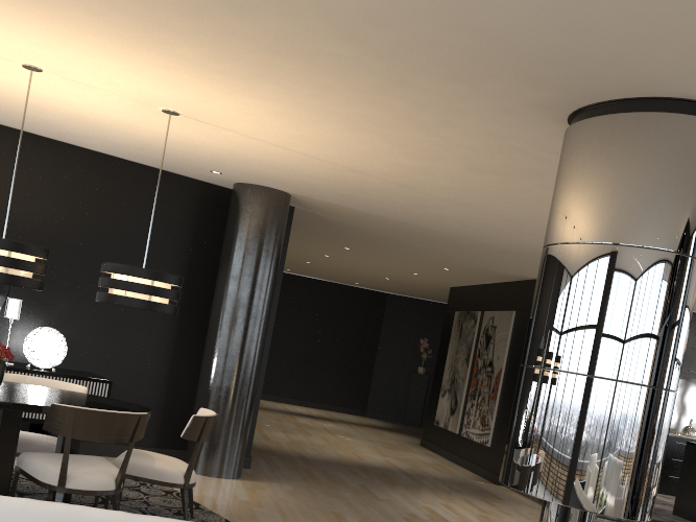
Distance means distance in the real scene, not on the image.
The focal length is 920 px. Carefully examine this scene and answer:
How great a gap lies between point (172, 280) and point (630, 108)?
124 inches

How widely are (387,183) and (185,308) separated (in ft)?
8.84

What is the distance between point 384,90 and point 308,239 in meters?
7.67

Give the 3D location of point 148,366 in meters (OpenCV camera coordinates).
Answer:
(-1.90, 1.01, 8.76)

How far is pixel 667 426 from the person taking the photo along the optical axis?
4.02 m

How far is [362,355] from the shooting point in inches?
781

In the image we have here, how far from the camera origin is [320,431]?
14.7m

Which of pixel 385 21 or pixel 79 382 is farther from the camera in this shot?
pixel 79 382

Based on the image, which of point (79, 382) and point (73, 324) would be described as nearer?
point (79, 382)

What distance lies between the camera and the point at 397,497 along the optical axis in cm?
917

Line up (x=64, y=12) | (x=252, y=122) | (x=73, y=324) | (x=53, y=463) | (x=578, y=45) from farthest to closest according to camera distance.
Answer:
(x=73, y=324)
(x=252, y=122)
(x=53, y=463)
(x=64, y=12)
(x=578, y=45)

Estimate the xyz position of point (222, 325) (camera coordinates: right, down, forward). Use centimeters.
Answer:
(-116, 60, 856)

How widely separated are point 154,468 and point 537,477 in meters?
2.85

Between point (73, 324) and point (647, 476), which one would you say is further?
point (73, 324)

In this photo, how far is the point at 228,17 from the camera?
4.21 m

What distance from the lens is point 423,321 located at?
19876 mm

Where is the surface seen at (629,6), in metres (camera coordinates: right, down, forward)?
(0.97, -0.86, 3.28)

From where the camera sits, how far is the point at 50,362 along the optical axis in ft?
25.4

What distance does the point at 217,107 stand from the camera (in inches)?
233

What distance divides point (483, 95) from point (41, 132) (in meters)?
4.75

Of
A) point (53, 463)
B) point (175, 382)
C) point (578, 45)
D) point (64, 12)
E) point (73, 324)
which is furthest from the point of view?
point (175, 382)

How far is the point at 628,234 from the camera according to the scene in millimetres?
4078

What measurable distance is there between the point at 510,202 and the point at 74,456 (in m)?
3.70
